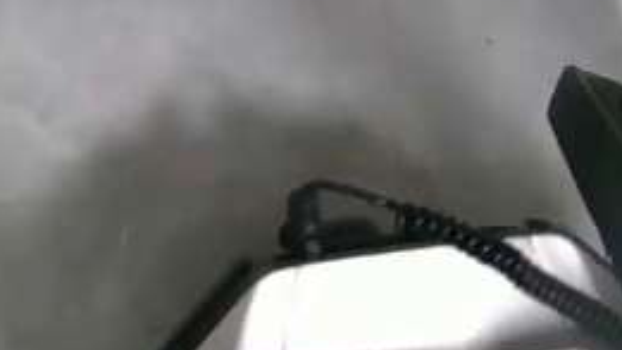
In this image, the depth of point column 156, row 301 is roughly 770mm.
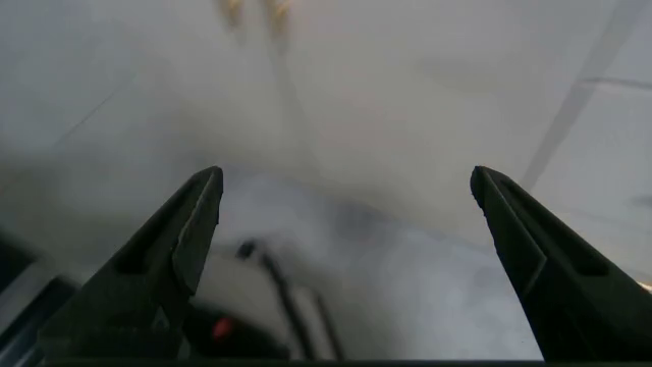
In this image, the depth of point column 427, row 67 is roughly 401mm.
